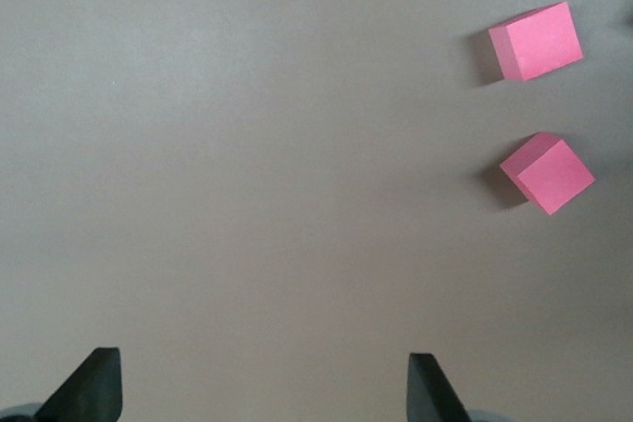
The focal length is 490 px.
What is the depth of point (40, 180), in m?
0.621
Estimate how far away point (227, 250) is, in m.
0.627
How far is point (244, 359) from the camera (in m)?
0.665
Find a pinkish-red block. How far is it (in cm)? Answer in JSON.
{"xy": [536, 43], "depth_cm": 48.4}
